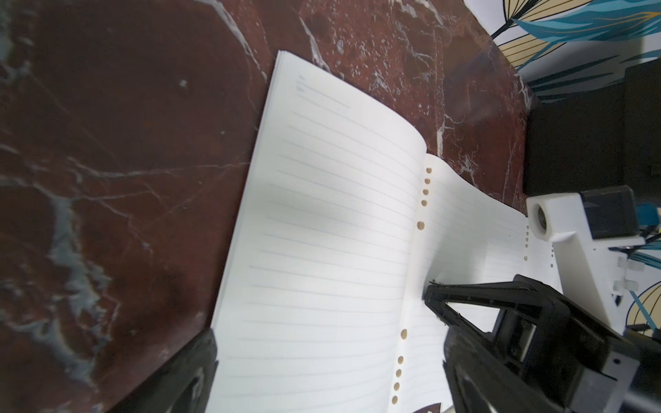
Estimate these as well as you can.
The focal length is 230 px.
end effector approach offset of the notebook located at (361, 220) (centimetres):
8.4
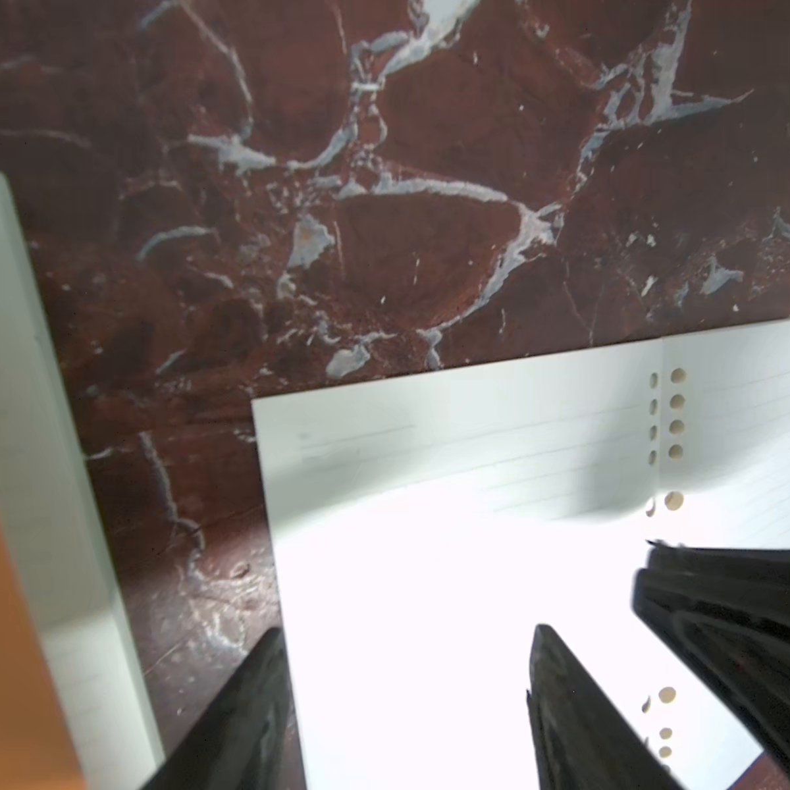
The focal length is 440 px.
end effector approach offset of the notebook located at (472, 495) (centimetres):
5.6
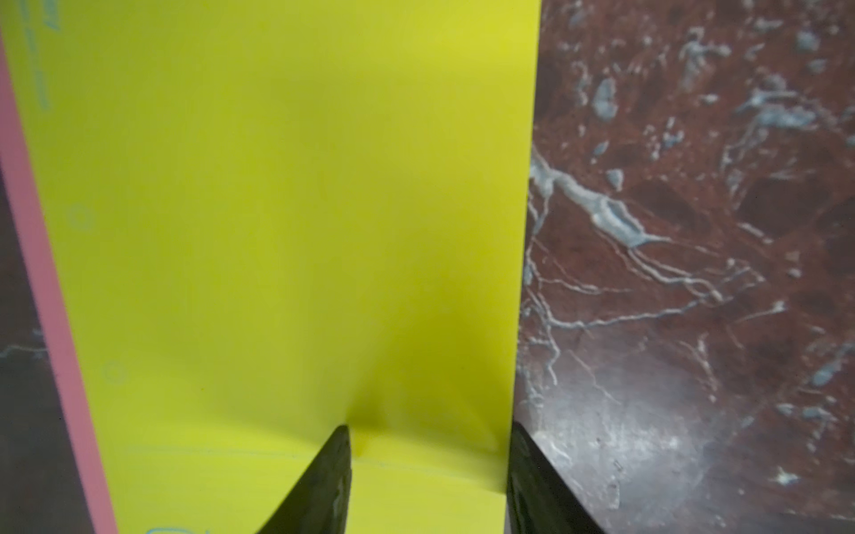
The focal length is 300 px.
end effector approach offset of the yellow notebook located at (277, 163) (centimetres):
2.2
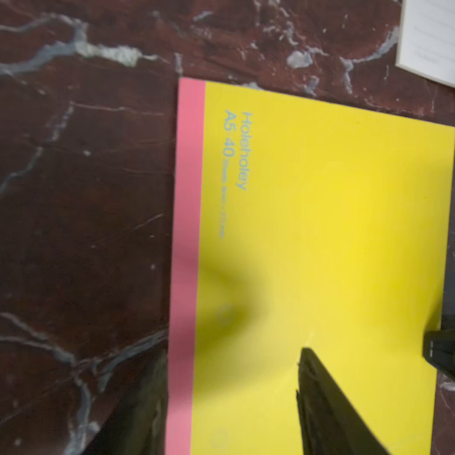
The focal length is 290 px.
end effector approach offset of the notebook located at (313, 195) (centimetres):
5.3
